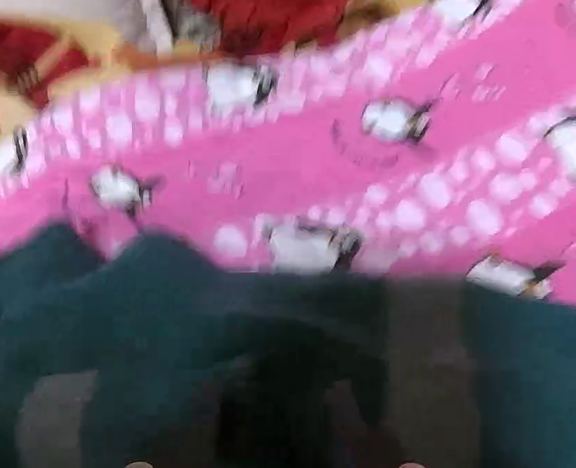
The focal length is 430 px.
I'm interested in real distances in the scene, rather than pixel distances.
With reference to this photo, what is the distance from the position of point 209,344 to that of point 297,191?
139mm

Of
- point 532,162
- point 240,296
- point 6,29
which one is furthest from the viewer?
point 6,29

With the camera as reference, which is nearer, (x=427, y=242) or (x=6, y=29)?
(x=427, y=242)

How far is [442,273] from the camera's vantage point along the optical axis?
0.213 meters

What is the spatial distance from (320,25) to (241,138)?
0.238m

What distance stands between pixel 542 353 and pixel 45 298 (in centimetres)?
20.7

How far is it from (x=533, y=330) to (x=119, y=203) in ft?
0.790

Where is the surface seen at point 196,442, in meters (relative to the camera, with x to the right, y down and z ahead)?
(-0.020, 0.045, 0.082)

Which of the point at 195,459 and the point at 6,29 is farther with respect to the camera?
the point at 6,29

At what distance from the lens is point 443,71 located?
268mm

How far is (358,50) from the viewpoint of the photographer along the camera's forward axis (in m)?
0.299

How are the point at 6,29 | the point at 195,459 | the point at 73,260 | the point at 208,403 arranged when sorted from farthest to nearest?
the point at 6,29
the point at 73,260
the point at 208,403
the point at 195,459

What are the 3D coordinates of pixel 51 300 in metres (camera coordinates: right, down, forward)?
(-0.102, 0.027, 0.161)

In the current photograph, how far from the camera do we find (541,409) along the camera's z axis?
119mm

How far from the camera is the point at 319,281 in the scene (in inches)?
7.29

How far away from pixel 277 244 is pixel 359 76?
14.3 cm

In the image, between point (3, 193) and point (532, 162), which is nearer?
point (532, 162)

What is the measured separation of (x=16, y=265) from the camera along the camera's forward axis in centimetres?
18.3

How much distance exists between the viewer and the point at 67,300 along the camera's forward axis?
6.31 inches

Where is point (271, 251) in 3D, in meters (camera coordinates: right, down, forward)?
(-0.009, 0.010, 0.236)

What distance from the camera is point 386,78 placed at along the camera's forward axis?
28.5 cm

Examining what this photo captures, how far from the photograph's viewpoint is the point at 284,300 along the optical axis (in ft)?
0.565

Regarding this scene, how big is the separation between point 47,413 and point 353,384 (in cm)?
11.6
